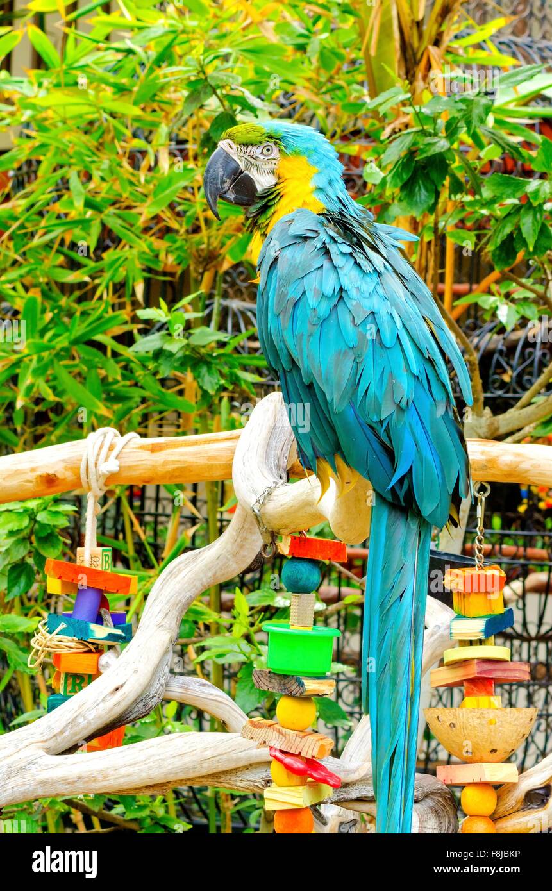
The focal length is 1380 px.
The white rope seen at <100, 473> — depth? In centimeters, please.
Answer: 156.6 cm.
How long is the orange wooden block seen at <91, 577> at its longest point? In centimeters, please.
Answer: 10.5 cm.
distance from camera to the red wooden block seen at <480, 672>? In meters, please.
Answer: 1.461 m.
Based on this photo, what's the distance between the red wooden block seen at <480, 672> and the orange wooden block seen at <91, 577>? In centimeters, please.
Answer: 43.3 cm.
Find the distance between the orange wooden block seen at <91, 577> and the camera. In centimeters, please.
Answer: 152.1 cm.
